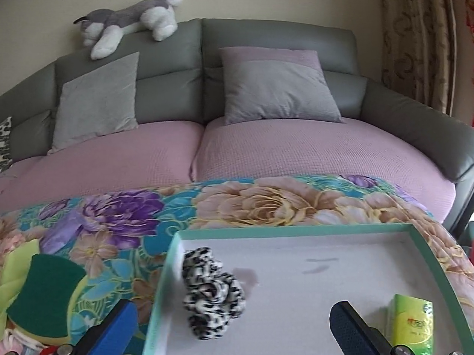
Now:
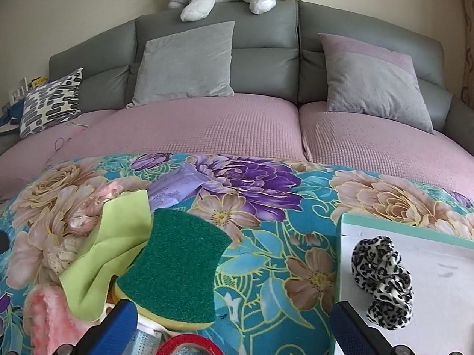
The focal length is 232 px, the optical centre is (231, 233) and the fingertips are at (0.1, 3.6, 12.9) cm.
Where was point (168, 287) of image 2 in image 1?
[36, 313]
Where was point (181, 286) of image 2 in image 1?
[44, 312]
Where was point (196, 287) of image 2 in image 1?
[54, 311]
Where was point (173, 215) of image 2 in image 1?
[41, 258]
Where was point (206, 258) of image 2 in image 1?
[62, 288]
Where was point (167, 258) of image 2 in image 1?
[35, 292]
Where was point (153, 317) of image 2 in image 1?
[32, 336]
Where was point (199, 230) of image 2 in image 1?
[58, 267]
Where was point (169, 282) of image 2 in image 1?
[37, 309]
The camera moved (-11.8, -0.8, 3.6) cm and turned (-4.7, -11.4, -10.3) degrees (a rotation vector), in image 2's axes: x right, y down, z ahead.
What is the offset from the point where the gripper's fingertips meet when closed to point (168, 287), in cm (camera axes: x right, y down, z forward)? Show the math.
Same point in image 1: (36, 313)
Lens distortion: too large to triangulate
Depth ~ 15.7 cm
Right of the camera ~ -4.4 cm
Down from the camera ~ 3.8 cm
Offset = (right, down, depth) - fingertips = (-4.4, 3.8, 15.7) - (0.1, 3.6, 12.9) = (-4.5, 0.2, 2.8) cm
Between the fingers? no
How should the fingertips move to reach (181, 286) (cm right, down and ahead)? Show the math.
Same point in image 1: (44, 312)
Lens distortion: too large to triangulate
Depth ~ 16.1 cm
Right of the camera ~ -3.6 cm
Down from the camera ~ 3.8 cm
Offset = (right, down, depth) - fingertips = (-3.6, 3.8, 16.1) - (0.1, 3.6, 12.9) = (-3.7, 0.2, 3.2) cm
Between the fingers? no
